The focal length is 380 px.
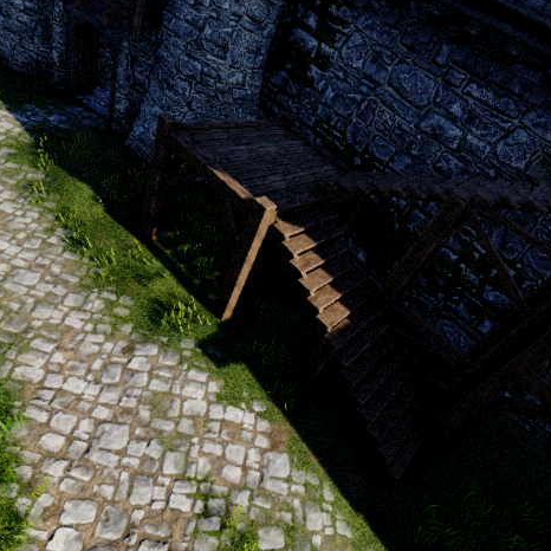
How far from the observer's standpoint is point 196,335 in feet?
26.9

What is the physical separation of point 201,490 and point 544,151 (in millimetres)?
9559

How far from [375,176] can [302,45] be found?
534 cm

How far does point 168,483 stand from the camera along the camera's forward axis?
615cm

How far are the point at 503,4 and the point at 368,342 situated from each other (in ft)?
24.3

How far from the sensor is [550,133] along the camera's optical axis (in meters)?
7.75

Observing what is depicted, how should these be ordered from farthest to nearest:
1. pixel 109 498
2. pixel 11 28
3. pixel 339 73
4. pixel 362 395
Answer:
pixel 11 28
pixel 339 73
pixel 362 395
pixel 109 498

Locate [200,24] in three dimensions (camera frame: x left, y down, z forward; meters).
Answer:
(1.92, -6.55, 9.70)

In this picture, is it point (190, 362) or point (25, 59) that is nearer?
point (190, 362)

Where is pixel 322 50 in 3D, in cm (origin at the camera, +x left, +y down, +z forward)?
(-138, -655, 1062)

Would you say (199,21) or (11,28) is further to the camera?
(11,28)

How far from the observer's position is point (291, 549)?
5984 mm

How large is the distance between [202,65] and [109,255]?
570cm

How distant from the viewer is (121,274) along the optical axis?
8925 mm

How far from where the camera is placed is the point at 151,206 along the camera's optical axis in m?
9.00

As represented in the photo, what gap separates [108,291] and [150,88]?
23.8 ft

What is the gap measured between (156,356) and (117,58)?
10668 mm

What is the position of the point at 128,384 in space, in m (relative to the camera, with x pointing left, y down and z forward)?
(2.60, 1.94, 7.07)

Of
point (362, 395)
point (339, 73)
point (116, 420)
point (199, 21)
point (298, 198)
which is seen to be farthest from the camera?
point (339, 73)

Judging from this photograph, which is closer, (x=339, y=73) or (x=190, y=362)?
(x=190, y=362)

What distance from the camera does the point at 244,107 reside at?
11.6m

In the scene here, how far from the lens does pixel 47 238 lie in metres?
9.12

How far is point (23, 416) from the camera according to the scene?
611cm
